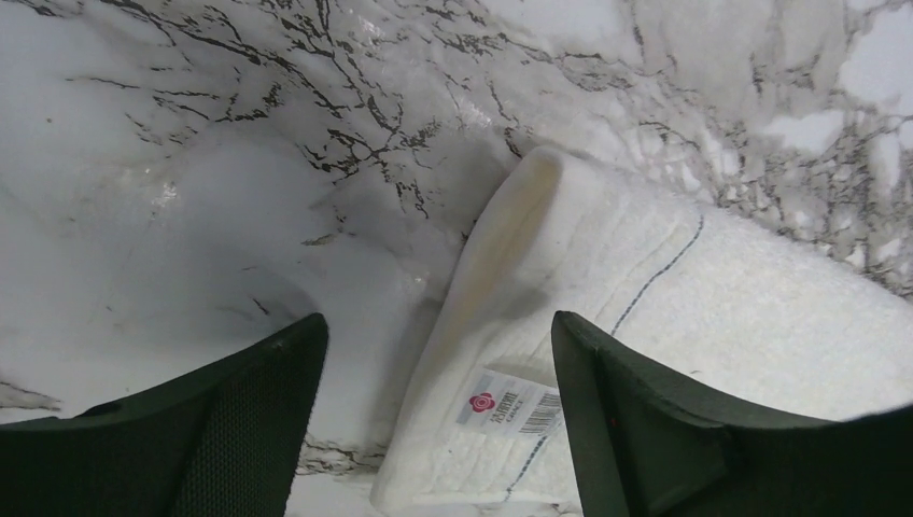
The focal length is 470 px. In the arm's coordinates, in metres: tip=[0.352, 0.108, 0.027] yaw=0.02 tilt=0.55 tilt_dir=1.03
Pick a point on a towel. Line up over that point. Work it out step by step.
Towel: at (724, 301)
Spot straight below the gripper: (426, 302)
Offset right in the image ≈ 0.122 m
Offset up in the image ≈ -0.013 m
Image right, in the arm's axes = (cos(yaw), sin(yaw)) = (cos(0.02), sin(0.02)) = (1.000, 0.020)
Image up, in the arm's axes = (-sin(yaw), cos(yaw)) = (-0.020, 1.000)
Move = offset right · image right + offset up · image up = 0.122 · (1.000, 0.020) + (-0.013) · (-0.020, 1.000) = (0.122, -0.011) m
Target = tip + move = (0.352, 0.108) + (0.122, -0.011) = (0.474, 0.097) m
Distance to move = √(0.122² + (-0.011)²) = 0.122 m
Already lined up (within 0.02 m)? 0.122 ≥ 0.02, so no
